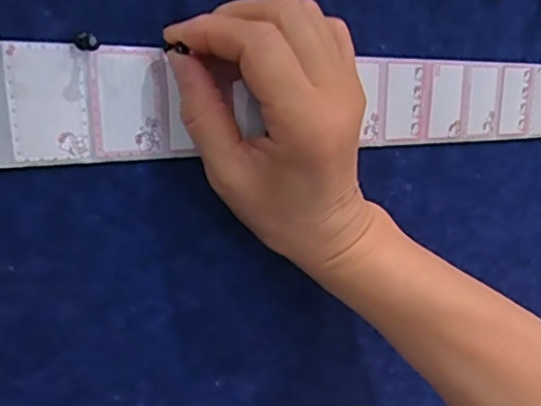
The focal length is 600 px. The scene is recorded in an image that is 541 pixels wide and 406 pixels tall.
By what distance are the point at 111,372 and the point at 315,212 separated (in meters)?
0.132

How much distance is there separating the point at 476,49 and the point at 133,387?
0.949ft

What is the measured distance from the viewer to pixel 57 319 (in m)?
0.296

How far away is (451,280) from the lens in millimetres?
305

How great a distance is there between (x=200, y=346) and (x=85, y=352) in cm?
5.7

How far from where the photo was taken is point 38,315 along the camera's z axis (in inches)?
11.49

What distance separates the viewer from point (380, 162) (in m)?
0.359

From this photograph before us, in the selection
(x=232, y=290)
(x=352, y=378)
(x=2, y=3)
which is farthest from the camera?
(x=352, y=378)

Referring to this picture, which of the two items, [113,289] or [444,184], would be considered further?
[444,184]

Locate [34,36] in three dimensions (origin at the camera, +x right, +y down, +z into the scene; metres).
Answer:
(-0.096, -0.069, 0.268)

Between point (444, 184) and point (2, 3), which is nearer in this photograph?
point (2, 3)

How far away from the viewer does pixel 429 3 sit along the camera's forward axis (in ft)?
1.151

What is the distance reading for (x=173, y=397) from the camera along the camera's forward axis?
329mm

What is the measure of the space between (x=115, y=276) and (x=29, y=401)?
6.8cm

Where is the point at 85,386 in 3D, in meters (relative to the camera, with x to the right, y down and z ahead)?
(-0.089, 0.090, 0.307)

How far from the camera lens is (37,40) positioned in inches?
10.57

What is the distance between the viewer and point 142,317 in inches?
12.35

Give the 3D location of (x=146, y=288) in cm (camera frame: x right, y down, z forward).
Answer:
(-6.1, 4.3, 31.2)

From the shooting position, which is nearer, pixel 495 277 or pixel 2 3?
pixel 2 3

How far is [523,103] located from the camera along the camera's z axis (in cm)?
39.9

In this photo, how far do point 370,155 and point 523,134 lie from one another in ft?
0.432

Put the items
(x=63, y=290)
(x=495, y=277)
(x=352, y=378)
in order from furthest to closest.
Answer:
(x=495, y=277) > (x=352, y=378) > (x=63, y=290)
